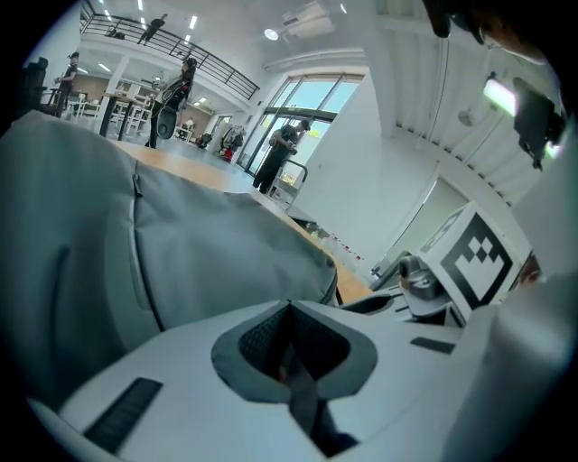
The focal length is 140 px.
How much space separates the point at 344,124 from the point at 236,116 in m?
5.113

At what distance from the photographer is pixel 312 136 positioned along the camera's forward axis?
3221mm

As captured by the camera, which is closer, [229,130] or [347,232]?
[347,232]

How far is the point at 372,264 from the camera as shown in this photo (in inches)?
85.56

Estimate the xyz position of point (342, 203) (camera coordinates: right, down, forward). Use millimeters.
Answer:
(1091, -555, 2513)

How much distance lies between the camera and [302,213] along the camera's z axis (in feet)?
8.797

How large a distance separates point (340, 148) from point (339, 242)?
6.484 feet

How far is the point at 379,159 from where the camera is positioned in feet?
6.796

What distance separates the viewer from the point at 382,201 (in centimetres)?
208.6

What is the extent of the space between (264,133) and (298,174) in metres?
2.598

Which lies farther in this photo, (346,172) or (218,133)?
(218,133)

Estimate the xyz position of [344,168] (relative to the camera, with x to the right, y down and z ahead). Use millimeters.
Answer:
(1163, -1285, 2475)

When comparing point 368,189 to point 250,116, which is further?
point 250,116

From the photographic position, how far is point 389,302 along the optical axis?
0.342 ft

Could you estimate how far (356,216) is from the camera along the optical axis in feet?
7.758

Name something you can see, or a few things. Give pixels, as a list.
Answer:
- dark strip [305, 393]

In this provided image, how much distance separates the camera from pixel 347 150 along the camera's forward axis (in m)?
2.428

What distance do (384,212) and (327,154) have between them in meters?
1.691
